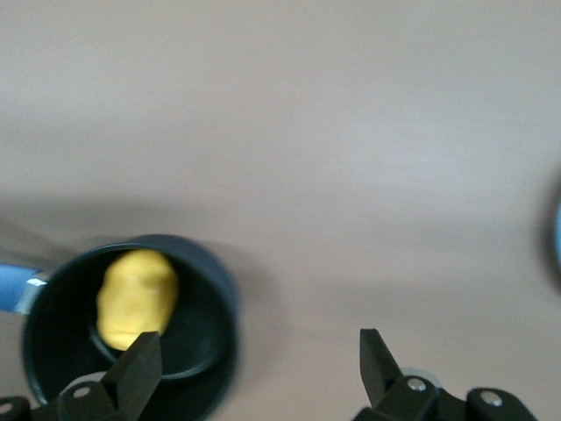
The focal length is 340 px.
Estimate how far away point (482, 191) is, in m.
0.354
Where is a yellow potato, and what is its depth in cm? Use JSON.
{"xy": [137, 297], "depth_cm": 28.6}
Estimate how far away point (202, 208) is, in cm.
33.9
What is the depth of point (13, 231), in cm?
33.2
